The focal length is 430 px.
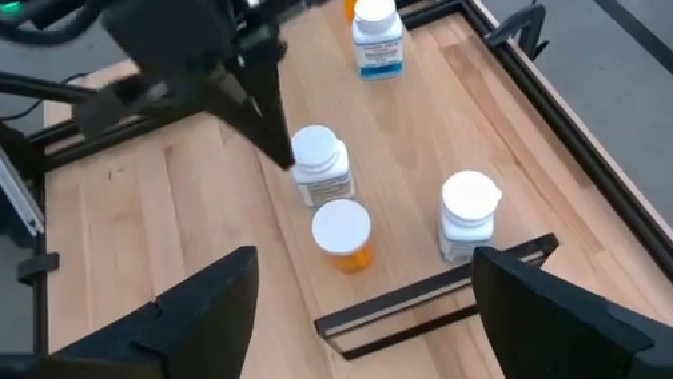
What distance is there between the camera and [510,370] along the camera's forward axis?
89 mm

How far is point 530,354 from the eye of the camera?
82 mm

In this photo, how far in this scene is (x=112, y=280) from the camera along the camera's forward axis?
0.579 metres

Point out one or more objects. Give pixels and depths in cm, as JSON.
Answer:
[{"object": "white bottle", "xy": [321, 166], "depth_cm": 36.2}]

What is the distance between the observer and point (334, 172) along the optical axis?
1.223 ft

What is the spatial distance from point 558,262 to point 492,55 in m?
0.328

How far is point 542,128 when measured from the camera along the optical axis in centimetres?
59.2

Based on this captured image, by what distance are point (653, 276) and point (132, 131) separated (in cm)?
73.2

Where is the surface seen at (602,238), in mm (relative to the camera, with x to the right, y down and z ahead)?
(314, 57, 514)

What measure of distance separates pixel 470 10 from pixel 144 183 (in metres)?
0.577

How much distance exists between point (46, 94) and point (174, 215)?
233mm

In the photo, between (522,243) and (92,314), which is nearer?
(522,243)

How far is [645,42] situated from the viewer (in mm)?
1655

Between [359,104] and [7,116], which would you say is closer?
[359,104]

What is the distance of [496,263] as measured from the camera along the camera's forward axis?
9.4 centimetres

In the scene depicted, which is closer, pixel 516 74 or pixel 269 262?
pixel 269 262

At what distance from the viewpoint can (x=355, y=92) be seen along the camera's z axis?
1.568 feet

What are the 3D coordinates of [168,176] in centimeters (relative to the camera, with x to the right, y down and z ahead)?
(-25.2, -1.9, 64.6)
